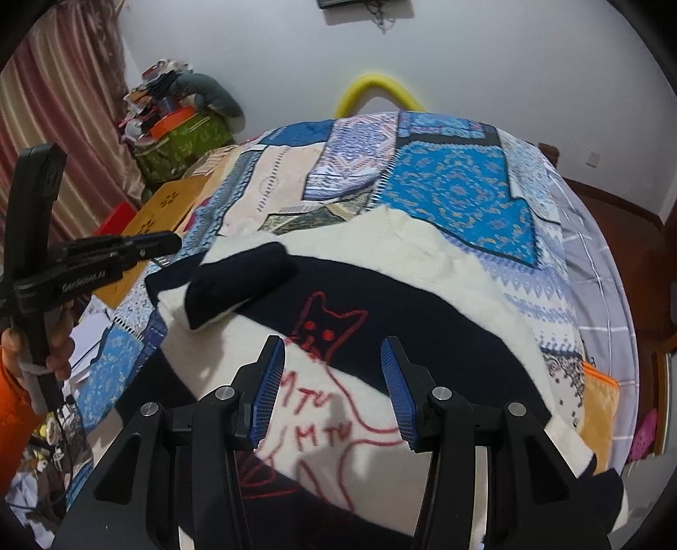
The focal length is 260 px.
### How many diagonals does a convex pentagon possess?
Five diagonals

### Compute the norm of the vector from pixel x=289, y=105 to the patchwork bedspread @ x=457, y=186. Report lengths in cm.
131.1 cm.

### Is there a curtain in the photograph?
Yes, a curtain hangs on the left side of the scene.

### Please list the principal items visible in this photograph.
The photograph shows a black-and-white striped garment with red line art, a patchwork bedspread, a striped curtain, a curved yellow object, and black gripper devices.

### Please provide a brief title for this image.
Striped Garment on a Patchwork Bed

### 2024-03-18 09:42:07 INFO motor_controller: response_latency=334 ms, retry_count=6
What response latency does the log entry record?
The log entry records a response latency of 334 ms.

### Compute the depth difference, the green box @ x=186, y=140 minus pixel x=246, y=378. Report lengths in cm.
111.3 cm.

